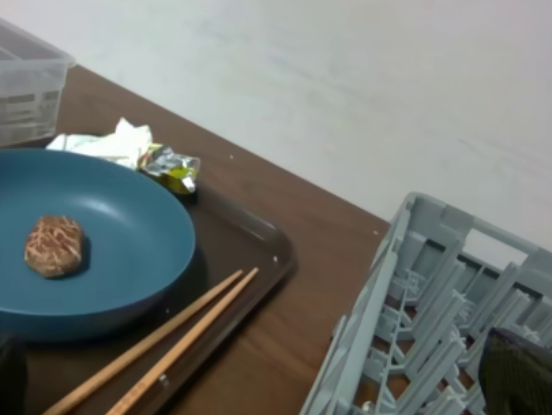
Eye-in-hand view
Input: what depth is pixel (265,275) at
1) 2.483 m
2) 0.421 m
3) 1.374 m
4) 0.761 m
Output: 2)
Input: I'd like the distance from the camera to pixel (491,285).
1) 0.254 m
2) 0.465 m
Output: 2)
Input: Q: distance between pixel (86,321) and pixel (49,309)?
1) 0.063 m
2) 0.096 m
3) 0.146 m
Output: 1)
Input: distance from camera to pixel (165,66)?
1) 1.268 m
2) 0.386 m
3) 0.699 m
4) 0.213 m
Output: 3)
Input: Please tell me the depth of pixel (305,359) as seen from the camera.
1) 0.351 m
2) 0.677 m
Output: 1)
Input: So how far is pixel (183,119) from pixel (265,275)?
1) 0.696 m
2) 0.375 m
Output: 2)
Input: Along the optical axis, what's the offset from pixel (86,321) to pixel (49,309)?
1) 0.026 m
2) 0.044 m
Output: 2)
